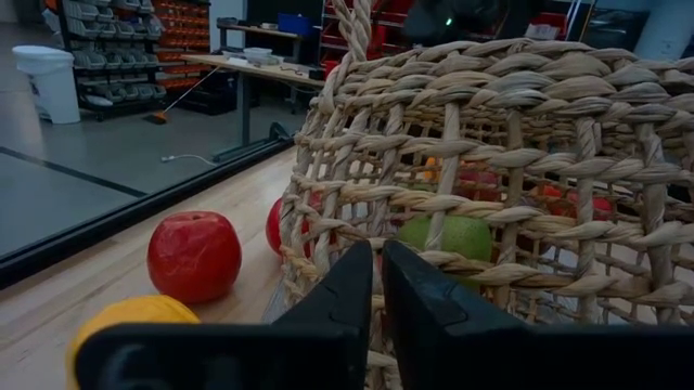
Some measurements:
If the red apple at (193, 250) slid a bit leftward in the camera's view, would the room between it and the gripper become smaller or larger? larger
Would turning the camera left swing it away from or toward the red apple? toward
